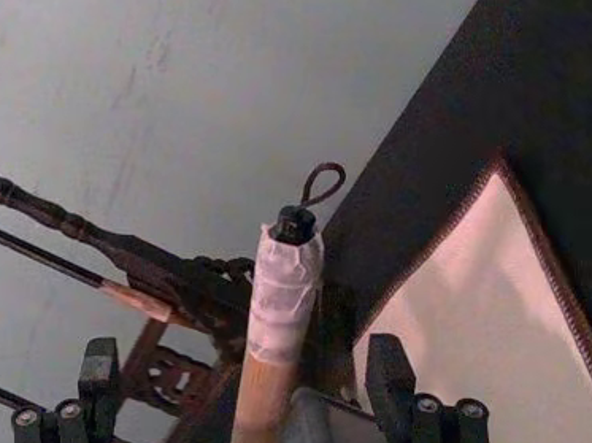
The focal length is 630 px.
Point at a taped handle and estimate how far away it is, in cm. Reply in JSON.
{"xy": [280, 292], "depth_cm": 13.7}
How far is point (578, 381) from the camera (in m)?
0.178
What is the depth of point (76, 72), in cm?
45.9
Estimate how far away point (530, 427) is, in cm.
18.9
